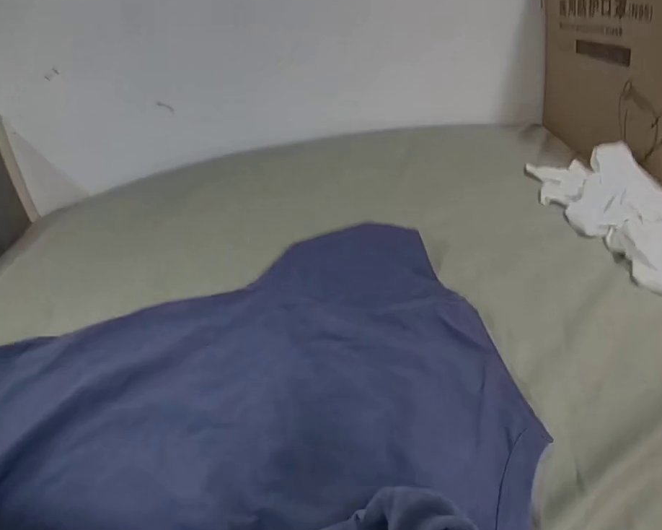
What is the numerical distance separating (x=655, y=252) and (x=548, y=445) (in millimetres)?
246

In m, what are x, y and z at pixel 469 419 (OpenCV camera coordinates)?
(0.087, 0.097, 0.236)

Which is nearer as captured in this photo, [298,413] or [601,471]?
[601,471]

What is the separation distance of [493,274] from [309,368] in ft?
0.645

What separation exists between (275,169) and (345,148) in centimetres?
15.5

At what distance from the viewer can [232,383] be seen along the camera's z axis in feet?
1.012

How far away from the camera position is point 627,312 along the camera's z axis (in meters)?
0.288

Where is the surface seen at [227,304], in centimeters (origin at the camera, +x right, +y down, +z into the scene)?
(-10.3, 3.6, 40.2)

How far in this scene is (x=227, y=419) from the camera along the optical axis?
27.7cm

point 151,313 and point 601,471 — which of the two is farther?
point 151,313

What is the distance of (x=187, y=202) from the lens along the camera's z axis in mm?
749

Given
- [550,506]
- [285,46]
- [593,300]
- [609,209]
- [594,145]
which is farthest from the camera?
[285,46]

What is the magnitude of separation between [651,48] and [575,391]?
18.85 inches

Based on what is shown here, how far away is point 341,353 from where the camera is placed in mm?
313

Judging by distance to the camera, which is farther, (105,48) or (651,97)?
(105,48)

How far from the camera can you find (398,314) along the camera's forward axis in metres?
0.334

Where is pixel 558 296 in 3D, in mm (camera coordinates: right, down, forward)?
(200, 22, 325)

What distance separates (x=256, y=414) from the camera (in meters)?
0.276

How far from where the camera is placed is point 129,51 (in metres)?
0.926

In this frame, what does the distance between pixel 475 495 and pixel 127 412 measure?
277mm

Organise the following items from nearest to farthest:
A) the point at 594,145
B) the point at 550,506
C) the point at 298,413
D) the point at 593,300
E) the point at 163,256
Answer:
1. the point at 550,506
2. the point at 298,413
3. the point at 593,300
4. the point at 163,256
5. the point at 594,145

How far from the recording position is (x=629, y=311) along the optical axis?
0.289 meters

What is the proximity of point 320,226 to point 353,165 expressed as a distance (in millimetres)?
252
